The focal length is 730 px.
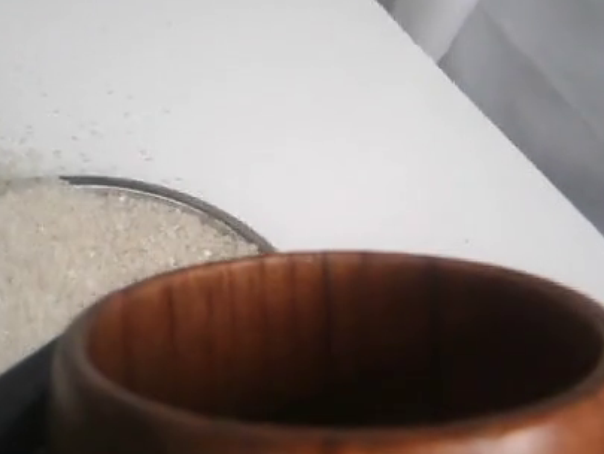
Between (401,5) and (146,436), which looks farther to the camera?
(401,5)

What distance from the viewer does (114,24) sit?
0.52 meters

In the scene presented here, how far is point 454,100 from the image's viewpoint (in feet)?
1.95

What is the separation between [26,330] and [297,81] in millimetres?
292

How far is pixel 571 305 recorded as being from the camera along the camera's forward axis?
10.8cm

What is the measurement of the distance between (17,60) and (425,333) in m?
0.42

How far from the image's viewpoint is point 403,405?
0.428 feet

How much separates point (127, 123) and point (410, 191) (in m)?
0.20

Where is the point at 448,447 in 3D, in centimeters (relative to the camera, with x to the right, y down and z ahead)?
(1.3, 2.0, 6.6)

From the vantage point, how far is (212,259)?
1.293ft

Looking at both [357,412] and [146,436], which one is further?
[357,412]

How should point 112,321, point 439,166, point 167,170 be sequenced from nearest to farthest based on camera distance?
point 112,321
point 167,170
point 439,166

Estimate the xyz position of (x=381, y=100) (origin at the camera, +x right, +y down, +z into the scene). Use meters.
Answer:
(0.061, -0.098, 0.566)

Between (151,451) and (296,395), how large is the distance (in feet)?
0.21

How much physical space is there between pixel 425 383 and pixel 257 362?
0.097 ft

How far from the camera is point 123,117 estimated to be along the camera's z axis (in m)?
0.47

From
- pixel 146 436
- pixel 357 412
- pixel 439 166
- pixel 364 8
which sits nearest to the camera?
pixel 146 436

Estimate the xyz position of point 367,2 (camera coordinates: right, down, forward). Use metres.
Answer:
(0.058, -0.198, 0.641)

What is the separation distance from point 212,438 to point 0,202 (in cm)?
34.1

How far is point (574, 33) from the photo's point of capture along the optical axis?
63.0 cm

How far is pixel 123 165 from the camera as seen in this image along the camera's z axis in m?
0.45

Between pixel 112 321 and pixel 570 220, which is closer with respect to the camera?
pixel 112 321

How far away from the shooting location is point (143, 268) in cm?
37.8
